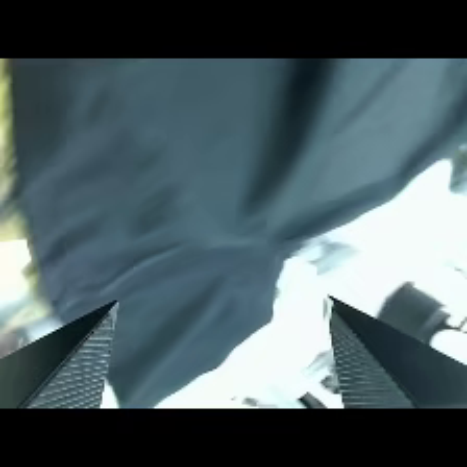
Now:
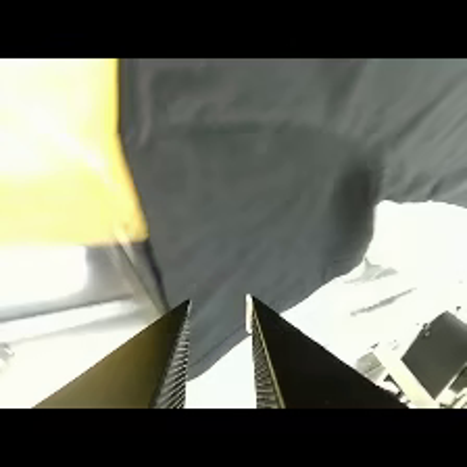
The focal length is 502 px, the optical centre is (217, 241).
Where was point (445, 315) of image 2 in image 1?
[398, 289]
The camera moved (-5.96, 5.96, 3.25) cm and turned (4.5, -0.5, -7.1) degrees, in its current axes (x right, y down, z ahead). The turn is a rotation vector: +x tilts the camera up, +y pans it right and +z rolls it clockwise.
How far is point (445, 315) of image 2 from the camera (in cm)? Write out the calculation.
Match in image 1: (398, 289)
Lens distortion: small
Without the rotation = (398, 289) rotated by (-4.5, 0.5, 7.1) degrees = (395, 352)
Shift in x = 395 - 445 = -50 px
Pixels from centre = 395 - 217 = 178 px
Depth = (focal length * move right - pixels from centre * move ahead) / shift = (502 * (-5.96) - 178 * 3.25) / (-50) = (-2991.92 - 578.5) / (-50) = -3570.42 / (-50) = 71.4 cm
